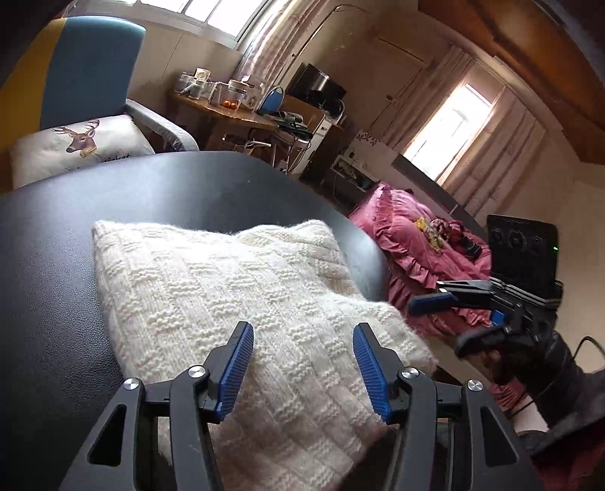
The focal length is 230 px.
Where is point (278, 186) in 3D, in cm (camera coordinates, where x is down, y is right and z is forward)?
(-19.2, -5.6, 54.6)

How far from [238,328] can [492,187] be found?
3.16 metres

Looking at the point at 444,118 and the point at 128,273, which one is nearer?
the point at 128,273

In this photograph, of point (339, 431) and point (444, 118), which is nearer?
point (339, 431)

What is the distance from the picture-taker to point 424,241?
941 mm

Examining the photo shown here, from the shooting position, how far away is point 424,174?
2.30 m

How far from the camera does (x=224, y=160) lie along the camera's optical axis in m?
0.51

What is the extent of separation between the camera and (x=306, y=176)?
251.4cm

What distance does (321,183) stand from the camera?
2544mm

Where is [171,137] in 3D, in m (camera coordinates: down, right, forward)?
(-0.369, -0.375, 0.523)

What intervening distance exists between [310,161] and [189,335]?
8.001ft

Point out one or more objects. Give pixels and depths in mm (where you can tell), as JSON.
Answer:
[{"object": "black counter", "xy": [49, 264]}, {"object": "black padded table", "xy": [49, 302]}, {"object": "folded cream knit sweater", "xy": [242, 302], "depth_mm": 145}]

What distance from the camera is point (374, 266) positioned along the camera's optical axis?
498 mm

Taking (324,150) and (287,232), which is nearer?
(287,232)

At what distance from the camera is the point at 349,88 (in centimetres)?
214.8

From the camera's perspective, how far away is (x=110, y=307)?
0.10 meters

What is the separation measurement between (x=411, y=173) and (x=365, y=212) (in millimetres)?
1767

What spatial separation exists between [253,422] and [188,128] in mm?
1529
